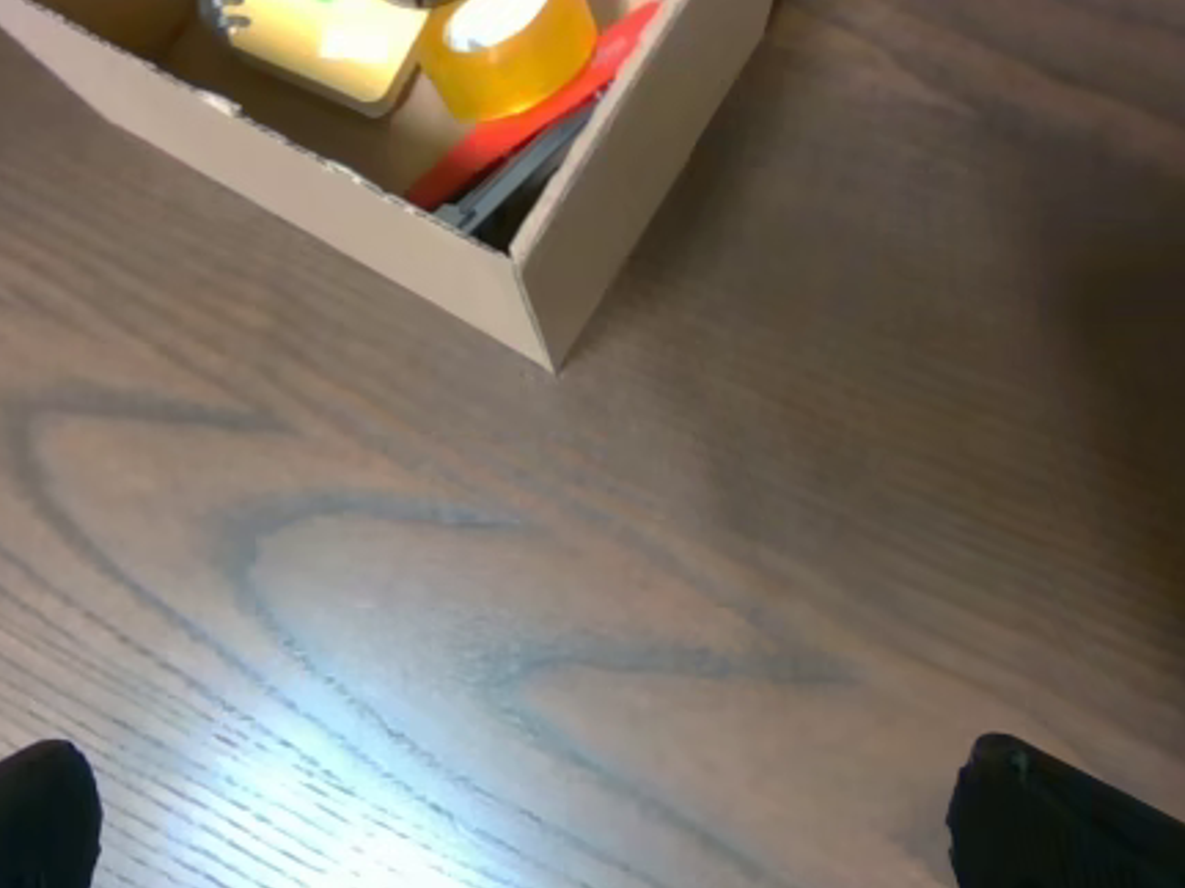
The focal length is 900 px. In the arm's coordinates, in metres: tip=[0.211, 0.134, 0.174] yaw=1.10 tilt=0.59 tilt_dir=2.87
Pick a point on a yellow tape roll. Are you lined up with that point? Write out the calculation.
Yellow tape roll: pixel (510, 37)
Where the gripper would land: (591, 684)
Offset right in the image ≈ -0.021 m
Offset up in the image ≈ 0.186 m
Image right, in the arm's axes = (cos(yaw), sin(yaw)) = (cos(1.10), sin(1.10)) = (0.454, 0.891)
Image up, in the arm's axes = (-sin(yaw), cos(yaw)) = (-0.891, 0.454)
Move = offset right × image right + offset up × image up = -0.021 × (0.454, 0.891) + 0.186 × (-0.891, 0.454) = (-0.175, 0.066) m
New position = tip + move = (0.211, 0.134) + (-0.175, 0.066) = (0.036, 0.200) m
Distance to move = √((-0.175)² + 0.066²) = 0.187 m
Lined up (within 0.02 m)? 0.187 ≥ 0.02, so no
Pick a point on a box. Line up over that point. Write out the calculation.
Box: pixel (149, 75)
Where the gripper would land: (591, 684)
Offset right in the image ≈ -0.099 m
Offset up in the image ≈ 0.145 m
Image right, in the arm's axes = (cos(yaw), sin(yaw)) = (cos(1.10), sin(1.10)) = (0.454, 0.891)
Image up, in the arm's axes = (-sin(yaw), cos(yaw)) = (-0.891, 0.454)
Move = offset right × image right + offset up × image up = -0.099 × (0.454, 0.891) + 0.145 × (-0.891, 0.454) = (-0.174, -0.022) m
New position = tip + move = (0.211, 0.134) + (-0.174, -0.022) = (0.037, 0.112) m
Distance to move = √((-0.174)² + (-0.022)²) = 0.175 m
Lined up before moving (within 0.02 m)? 0.175 ≥ 0.02, so no
